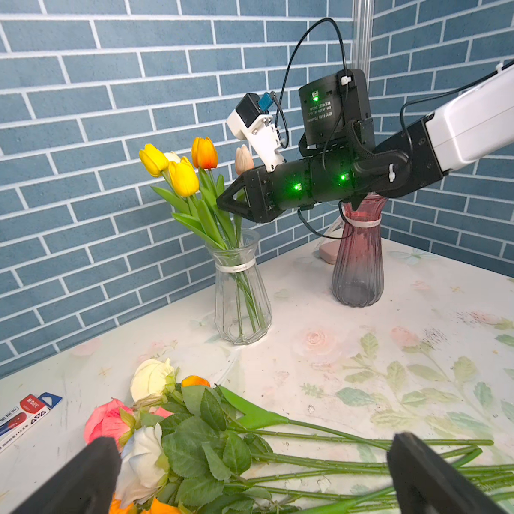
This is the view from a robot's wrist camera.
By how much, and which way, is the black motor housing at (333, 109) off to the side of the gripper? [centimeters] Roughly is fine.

right 9 cm

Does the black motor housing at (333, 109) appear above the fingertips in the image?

yes

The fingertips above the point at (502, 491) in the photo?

yes

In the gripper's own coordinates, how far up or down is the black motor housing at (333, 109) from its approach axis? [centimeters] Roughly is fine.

up 10 cm

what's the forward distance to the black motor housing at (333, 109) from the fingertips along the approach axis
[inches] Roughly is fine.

12 in

